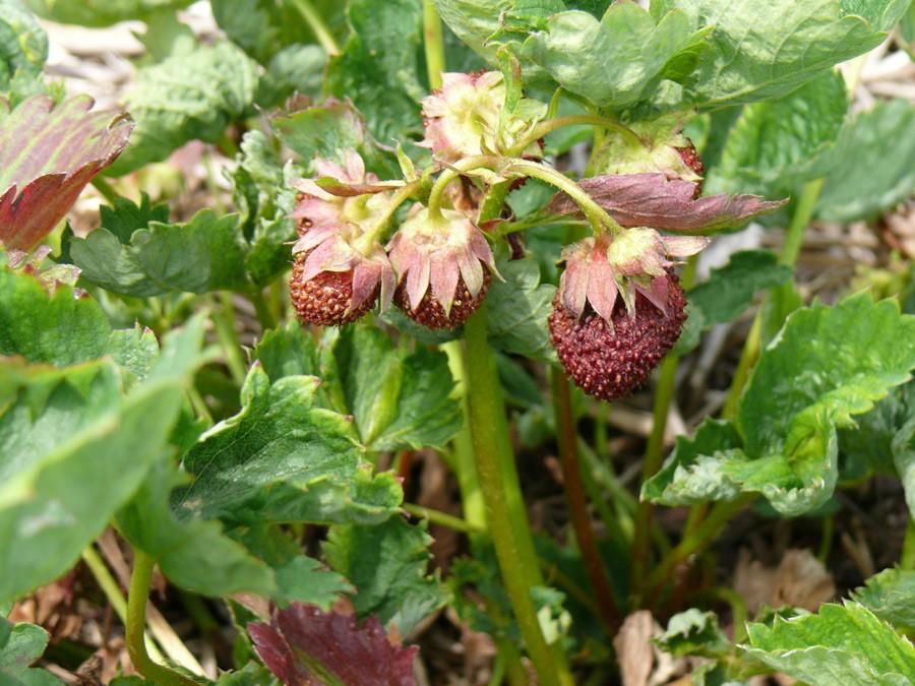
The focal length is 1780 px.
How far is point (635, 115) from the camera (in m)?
0.267
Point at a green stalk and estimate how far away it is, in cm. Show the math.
Pixel: (657, 450)
Endpoints: (632, 587), (693, 255)
Size in the image = √((693 − 632)² + (587 − 255)²) = 338 px
Real size ≈ 6.6 cm
Distance from the camera = focal length × real size ÷ size in the image = 1780 × 6.6 ÷ 338 = 34.8 cm
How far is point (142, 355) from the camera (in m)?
0.260
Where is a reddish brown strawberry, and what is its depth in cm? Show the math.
Pixel: (616, 341)
Endpoints: (562, 363), (685, 315)
Size in the image = √((685 − 562)² + (363 − 315)²) = 132 px
Real size ≈ 1.9 cm
Distance from the camera = focal length × real size ÷ size in the image = 1780 × 1.9 ÷ 132 = 25.6 cm
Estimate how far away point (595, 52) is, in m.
0.246
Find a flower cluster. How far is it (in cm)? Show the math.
Pixel: (461, 259)
Endpoints: (294, 214), (774, 206)
Size in the image = √((774 − 294)² + (214 − 206)²) = 480 px
Real size ≈ 6.9 cm
Distance from the camera = focal length × real size ÷ size in the image = 1780 × 6.9 ÷ 480 = 25.6 cm
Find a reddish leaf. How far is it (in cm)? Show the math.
Pixel: (665, 202)
Endpoints: (557, 194), (783, 204)
Size in the image = √((783 − 557)² + (204 − 194)²) = 226 px
Real size ≈ 3.2 cm
Distance from the camera = focal length × real size ÷ size in the image = 1780 × 3.2 ÷ 226 = 25.2 cm
